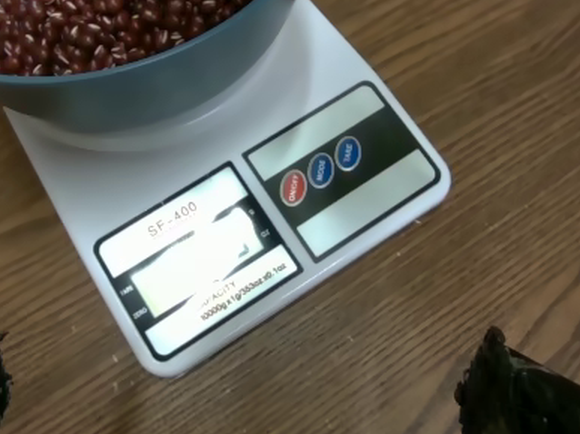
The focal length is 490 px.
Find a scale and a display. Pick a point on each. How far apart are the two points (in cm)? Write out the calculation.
Scale: pixel (224, 202), depth ≈ 20.5 cm
Display: pixel (198, 258), depth ≈ 19.8 cm
Gap across the image ≈ 2.5 cm
Depth gap = 20.5 - 19.8 = 0.7 cm
Distance = √(gap across the image² + depth gap²) = √(2.5² + 0.7²) = 2.6 cm
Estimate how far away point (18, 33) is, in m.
0.198
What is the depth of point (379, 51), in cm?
25.1
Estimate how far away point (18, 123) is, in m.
0.224
